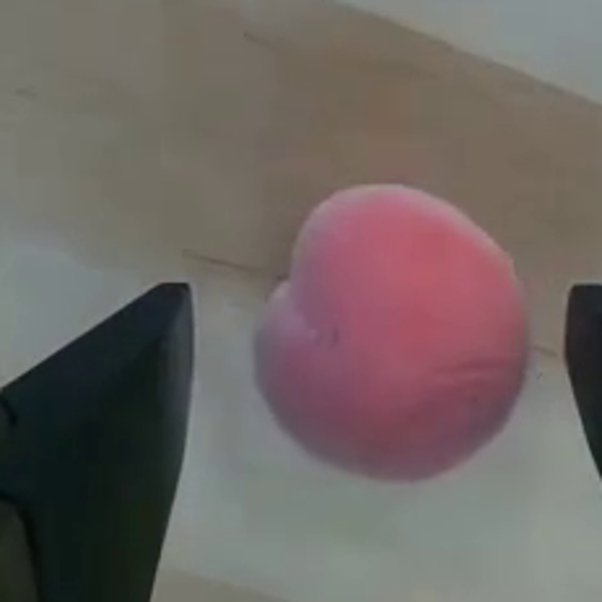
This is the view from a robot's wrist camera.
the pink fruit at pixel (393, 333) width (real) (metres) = 0.032
